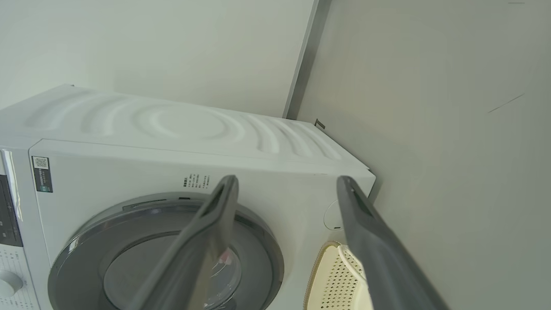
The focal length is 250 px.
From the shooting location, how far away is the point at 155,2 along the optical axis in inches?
30.25

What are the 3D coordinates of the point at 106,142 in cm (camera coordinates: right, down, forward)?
(-29.8, -2.3, 43.9)

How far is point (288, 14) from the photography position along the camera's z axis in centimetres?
89.2

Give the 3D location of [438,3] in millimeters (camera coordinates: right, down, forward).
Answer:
(340, -316, 513)

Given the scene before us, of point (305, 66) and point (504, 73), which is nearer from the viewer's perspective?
point (504, 73)

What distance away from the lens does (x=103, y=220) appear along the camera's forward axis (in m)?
0.41

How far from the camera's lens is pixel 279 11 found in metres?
0.88

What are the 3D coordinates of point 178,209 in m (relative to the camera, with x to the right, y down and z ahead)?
(-0.170, 0.096, 0.439)

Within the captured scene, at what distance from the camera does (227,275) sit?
643 millimetres

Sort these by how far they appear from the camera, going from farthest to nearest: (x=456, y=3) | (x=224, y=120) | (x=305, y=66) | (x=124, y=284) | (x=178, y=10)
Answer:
1. (x=305, y=66)
2. (x=178, y=10)
3. (x=224, y=120)
4. (x=124, y=284)
5. (x=456, y=3)

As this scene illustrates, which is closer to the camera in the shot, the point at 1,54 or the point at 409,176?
the point at 409,176

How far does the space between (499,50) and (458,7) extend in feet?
0.46

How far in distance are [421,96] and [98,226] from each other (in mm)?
661

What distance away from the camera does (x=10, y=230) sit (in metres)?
0.40

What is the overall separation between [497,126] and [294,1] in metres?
0.76

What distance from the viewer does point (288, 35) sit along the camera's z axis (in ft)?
3.02

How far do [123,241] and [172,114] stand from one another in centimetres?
32.2

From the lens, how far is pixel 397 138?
577 millimetres

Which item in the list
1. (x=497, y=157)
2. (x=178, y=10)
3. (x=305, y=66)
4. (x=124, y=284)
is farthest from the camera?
(x=305, y=66)

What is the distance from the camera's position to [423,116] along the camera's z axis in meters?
0.52

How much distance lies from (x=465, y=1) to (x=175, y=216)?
66.7cm

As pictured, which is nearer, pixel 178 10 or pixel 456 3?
pixel 456 3

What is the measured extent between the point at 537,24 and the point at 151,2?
2.997 ft
